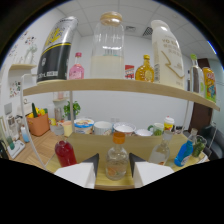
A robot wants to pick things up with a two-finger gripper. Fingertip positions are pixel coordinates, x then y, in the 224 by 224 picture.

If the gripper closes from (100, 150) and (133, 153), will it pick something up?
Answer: Yes

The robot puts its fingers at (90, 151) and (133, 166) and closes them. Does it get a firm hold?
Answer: No

